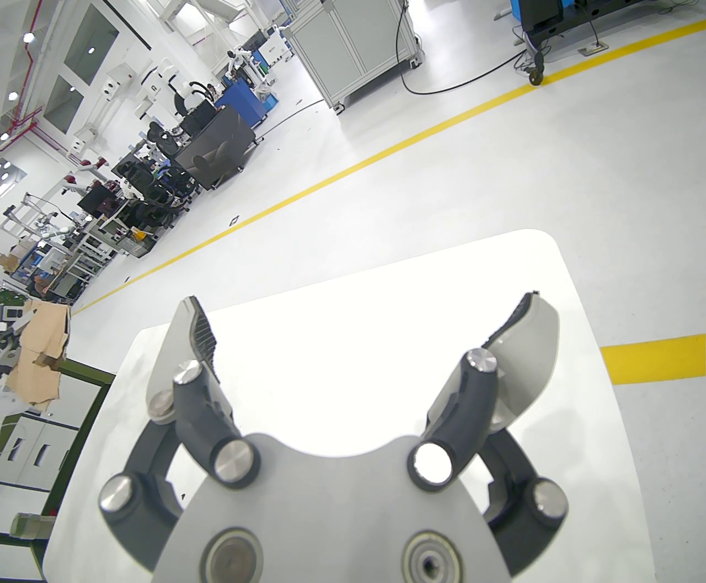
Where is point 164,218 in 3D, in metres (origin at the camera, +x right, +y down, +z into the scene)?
(-2.028, -0.607, 2.800)

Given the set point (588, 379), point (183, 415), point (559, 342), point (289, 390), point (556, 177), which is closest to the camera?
point (183, 415)

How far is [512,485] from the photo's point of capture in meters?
0.066

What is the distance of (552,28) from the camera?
50.07 inches

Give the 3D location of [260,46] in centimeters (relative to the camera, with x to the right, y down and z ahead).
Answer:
(-150.8, -386.9, 424.7)

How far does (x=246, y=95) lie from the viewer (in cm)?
318.1

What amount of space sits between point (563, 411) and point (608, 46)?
2.080 meters

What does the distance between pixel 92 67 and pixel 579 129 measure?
586.8 cm

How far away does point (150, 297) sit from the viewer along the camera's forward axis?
224.1 cm

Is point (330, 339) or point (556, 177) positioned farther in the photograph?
point (556, 177)

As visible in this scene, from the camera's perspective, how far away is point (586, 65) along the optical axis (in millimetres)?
1231

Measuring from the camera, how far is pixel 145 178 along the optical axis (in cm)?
237.0

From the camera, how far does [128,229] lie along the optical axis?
2.605m

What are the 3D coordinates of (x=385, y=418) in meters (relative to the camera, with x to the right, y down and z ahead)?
(0.037, 0.150, 0.267)

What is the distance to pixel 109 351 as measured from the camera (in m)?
2.020

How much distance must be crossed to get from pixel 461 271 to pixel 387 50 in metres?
2.919

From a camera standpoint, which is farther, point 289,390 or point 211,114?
point 211,114

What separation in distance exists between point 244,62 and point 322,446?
4754 mm

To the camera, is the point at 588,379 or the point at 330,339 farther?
the point at 330,339

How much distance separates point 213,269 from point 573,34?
2.956 meters

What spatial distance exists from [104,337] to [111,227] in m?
1.177

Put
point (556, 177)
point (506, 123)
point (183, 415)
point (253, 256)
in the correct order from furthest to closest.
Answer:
point (253, 256) > point (506, 123) > point (556, 177) > point (183, 415)

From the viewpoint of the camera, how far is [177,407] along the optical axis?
0.220ft
